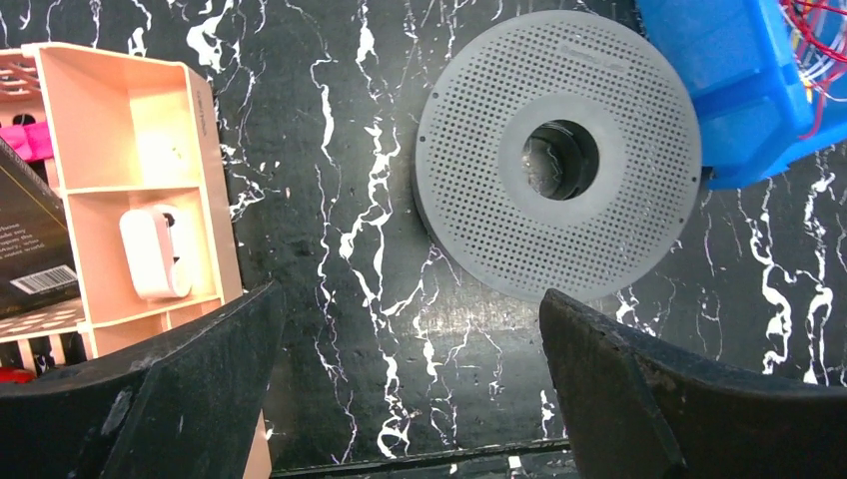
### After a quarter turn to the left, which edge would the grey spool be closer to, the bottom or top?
top

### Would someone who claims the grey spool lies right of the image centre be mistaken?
no

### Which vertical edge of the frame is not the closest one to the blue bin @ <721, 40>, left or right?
left

